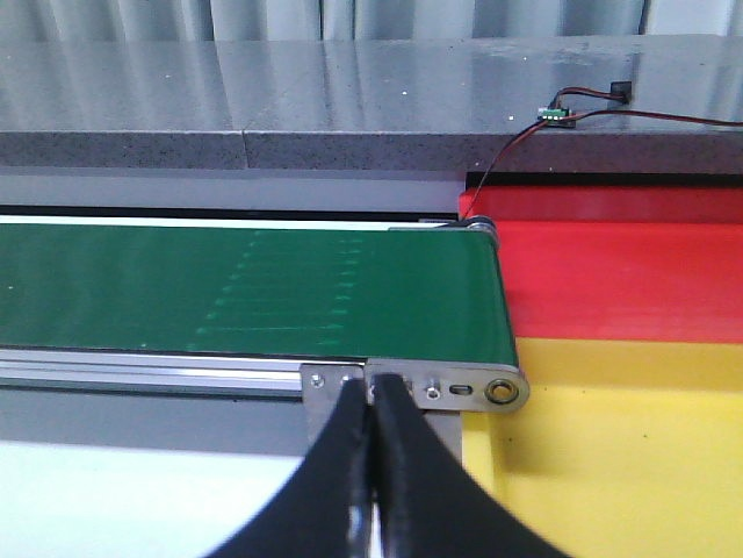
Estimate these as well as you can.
I'm trying to aim at the yellow tray at (x=618, y=462) — tell me the sideways and up/down shift.
a: right 13.2 centimetres, then up 13.8 centimetres
b: left 13.2 centimetres, then down 13.8 centimetres
c: right 13.2 centimetres, then down 13.8 centimetres
d: left 13.2 centimetres, then up 13.8 centimetres

c

How far past the fingertips, in the pointing direction, is the yellow tray at (x=618, y=462)?
a: 29.1 centimetres
b: 15.9 centimetres

b

